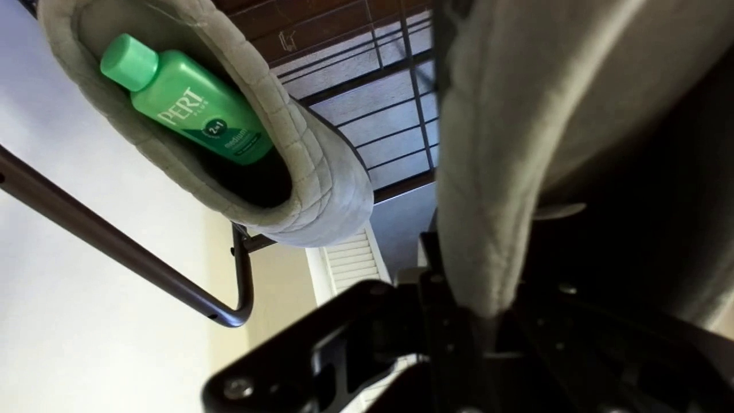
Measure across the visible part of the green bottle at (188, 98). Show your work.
Real size ≈ 3.9 cm
Edge pixels: (171, 129), (206, 69)
Apparent size = √((206 - 171)² + (129 - 69)²) = 69 px
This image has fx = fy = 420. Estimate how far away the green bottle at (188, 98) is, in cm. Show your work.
Depth = focal length × real size / apparent size = 420 × 3.9 / 69 = 23.7 cm
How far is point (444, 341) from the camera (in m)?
0.092
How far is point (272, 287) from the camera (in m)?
1.304
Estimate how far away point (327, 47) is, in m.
0.618
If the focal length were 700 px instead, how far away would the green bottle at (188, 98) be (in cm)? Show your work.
Depth = focal length × real size / apparent size = 700 × 3.9 / 69 = 39.6 cm
